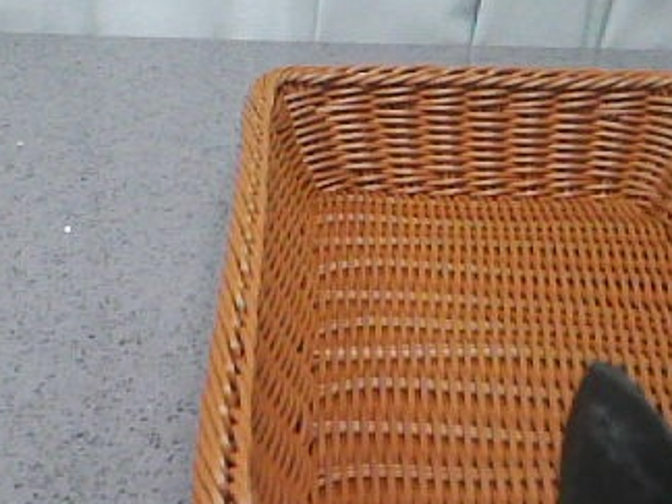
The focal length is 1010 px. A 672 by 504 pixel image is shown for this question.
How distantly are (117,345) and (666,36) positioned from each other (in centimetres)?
51.8

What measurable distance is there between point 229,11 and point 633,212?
338 mm

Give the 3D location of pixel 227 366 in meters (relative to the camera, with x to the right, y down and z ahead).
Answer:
(-0.033, 0.035, 0.309)

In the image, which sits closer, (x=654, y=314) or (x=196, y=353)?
(x=196, y=353)

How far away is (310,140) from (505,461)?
20.6cm

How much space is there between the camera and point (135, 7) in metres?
0.713

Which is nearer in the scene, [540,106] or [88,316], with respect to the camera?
[88,316]

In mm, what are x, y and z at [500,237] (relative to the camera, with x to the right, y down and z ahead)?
(77, -7, 490)

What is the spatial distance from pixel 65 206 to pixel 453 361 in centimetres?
22.1

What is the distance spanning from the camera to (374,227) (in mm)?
493

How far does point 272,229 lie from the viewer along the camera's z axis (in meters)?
0.416

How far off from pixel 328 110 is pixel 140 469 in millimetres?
222

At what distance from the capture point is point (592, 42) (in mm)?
758

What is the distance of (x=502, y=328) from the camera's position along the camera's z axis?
0.429 meters

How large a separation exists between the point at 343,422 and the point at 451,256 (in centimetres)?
12.7

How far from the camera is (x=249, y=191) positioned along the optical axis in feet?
1.324

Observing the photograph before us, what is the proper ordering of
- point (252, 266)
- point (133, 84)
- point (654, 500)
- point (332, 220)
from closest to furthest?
point (654, 500) → point (252, 266) → point (332, 220) → point (133, 84)

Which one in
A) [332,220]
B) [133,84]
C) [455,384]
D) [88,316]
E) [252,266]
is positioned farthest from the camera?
[133,84]

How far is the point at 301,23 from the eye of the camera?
0.730m

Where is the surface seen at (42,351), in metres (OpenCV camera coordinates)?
(-0.121, 0.041, 0.412)

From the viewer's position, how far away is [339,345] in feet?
1.350

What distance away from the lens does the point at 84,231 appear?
49.2 cm

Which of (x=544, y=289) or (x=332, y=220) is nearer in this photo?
(x=544, y=289)
